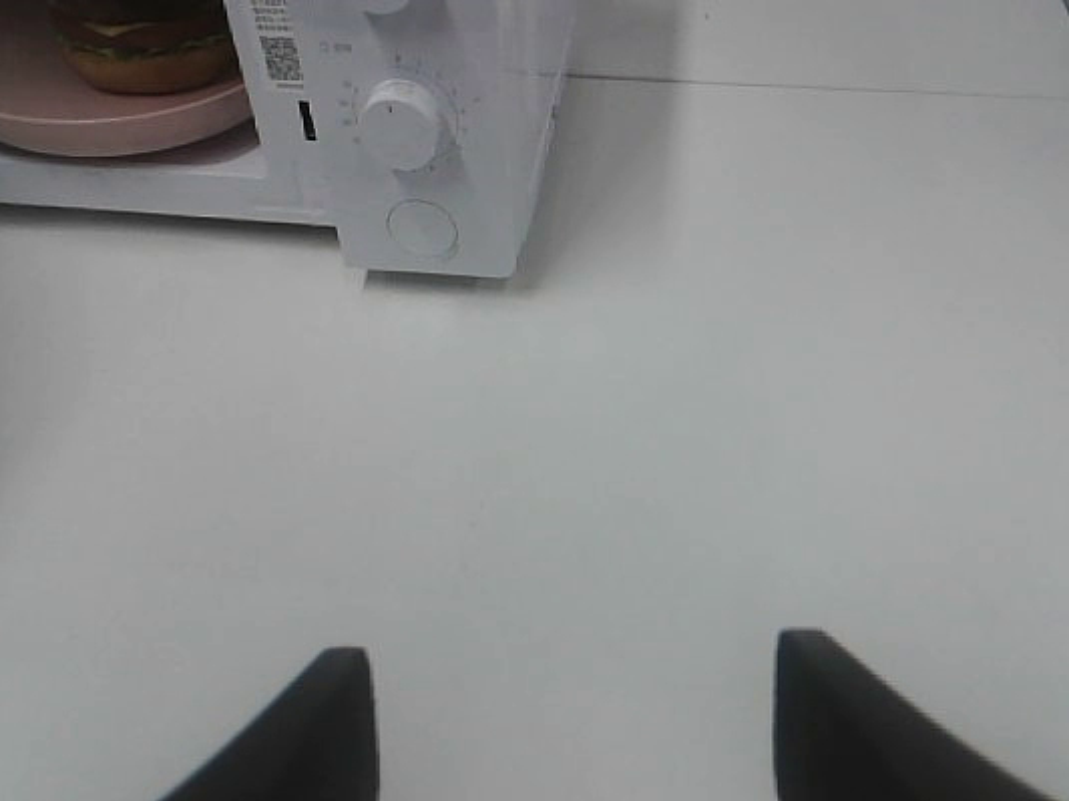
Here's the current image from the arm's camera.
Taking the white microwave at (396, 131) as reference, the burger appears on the left side in the photo.
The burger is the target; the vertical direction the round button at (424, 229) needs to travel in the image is up.
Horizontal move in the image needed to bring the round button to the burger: left.
